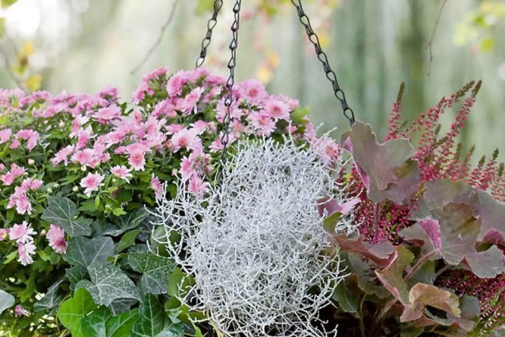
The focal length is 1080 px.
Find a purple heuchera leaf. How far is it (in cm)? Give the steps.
Location: (384, 165)
Endpoints: (352, 126), (411, 197)
Span in the image = sqrt((411 - 352)^2 + (197 - 126)^2) = 92 px
Actual span: about 7.6 cm
Depth = focal length * actual span / span in the image = 1080 * 7.6 / 92 = 89.2 cm
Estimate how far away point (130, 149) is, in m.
0.979
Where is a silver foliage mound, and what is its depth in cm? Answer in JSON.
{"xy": [259, 244], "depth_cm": 89.4}
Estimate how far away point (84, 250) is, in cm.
93.5
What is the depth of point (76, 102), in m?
1.077
